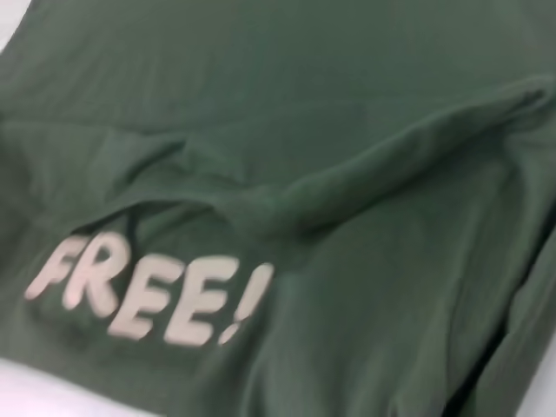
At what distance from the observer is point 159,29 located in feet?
1.47

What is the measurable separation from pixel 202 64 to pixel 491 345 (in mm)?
282

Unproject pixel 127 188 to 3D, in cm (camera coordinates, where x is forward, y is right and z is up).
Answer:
(37.2, -11.0, 1.6)

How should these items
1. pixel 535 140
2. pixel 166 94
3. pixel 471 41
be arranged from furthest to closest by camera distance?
pixel 166 94
pixel 471 41
pixel 535 140

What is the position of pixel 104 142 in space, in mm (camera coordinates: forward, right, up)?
(407, -137, 52)

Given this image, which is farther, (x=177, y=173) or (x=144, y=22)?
(x=144, y=22)

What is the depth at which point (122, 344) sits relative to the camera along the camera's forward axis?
31.9cm

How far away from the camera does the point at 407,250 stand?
26.5cm

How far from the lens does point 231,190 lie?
33.0cm

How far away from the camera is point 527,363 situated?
0.735 feet

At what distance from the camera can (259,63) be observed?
373mm

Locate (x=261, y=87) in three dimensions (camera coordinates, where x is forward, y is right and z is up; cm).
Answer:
(36.3, -1.5, 8.5)

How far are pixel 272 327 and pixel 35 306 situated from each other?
18.6 centimetres

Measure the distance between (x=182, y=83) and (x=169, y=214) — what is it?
0.371ft

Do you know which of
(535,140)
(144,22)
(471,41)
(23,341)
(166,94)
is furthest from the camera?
(144,22)

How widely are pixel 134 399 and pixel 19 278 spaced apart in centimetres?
15.0

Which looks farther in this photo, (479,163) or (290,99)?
(290,99)

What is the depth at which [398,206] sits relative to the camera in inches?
11.04

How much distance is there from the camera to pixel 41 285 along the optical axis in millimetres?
369

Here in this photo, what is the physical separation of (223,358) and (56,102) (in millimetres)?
305

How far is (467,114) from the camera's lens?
28.0cm

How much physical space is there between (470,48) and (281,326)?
0.19 metres

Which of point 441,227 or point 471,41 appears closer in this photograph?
point 441,227
